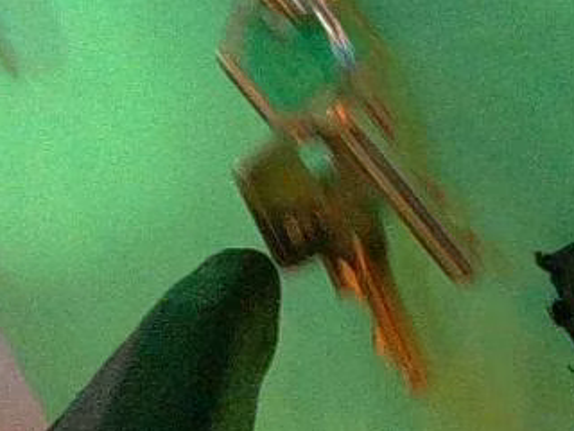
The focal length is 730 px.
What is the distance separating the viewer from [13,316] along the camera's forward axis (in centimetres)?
27.1

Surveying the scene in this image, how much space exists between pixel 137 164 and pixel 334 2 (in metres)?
0.072

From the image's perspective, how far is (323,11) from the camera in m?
0.104

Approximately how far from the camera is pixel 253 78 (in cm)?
11.3

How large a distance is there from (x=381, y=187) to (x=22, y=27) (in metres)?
0.099

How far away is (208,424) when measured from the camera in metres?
0.071

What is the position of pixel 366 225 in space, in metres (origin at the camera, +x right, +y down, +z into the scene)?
(0.013, 0.002, 0.113)

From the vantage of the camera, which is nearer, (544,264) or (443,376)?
(544,264)

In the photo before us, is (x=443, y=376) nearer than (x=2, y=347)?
Yes

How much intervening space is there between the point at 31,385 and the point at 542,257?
0.245m

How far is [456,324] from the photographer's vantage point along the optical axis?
0.119 meters

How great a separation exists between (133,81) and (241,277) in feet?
0.216

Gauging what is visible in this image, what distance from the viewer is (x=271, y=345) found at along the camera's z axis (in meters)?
0.107

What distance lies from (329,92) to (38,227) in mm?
134

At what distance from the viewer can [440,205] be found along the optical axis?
0.110 m

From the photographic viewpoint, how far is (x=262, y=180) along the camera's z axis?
0.111 metres

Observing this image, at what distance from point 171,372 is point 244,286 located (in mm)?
22

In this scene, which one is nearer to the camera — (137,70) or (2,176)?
(137,70)

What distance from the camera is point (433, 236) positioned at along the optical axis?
10.9cm

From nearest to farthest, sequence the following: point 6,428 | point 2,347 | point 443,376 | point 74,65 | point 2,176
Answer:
1. point 443,376
2. point 74,65
3. point 2,176
4. point 2,347
5. point 6,428

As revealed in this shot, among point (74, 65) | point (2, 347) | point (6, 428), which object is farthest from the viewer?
point (6, 428)

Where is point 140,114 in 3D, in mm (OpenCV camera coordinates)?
(-29, -21, 152)

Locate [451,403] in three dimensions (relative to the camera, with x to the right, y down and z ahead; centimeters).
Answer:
(3.0, 3.4, 12.9)
